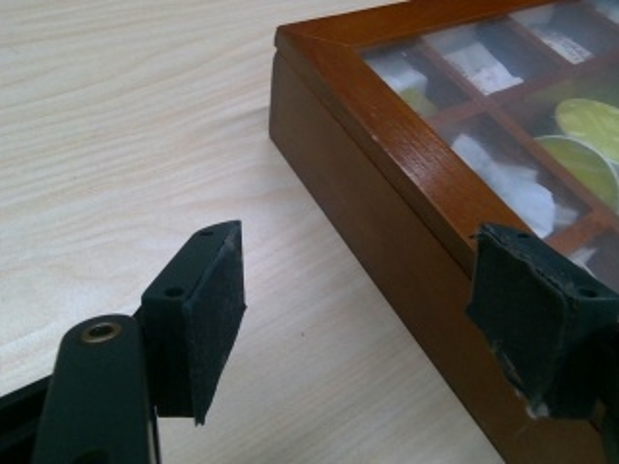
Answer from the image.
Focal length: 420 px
> Pixel (351, 53) is how far from the camera? I need it in cm. Number only.
16.9
> Depth check: which is nearer the camera, pixel (103, 414) or pixel (196, 105)?
pixel (103, 414)
> Guess how far pixel (97, 142) is from the lens. I need it in cm. Number only.
20.3
> How far into the scene is pixel (204, 74), counting from the camera? I need it in cm. Number only.
24.1
> Estimate how far from the lens pixel (128, 47) is. I need it in cm. Number only.
24.6
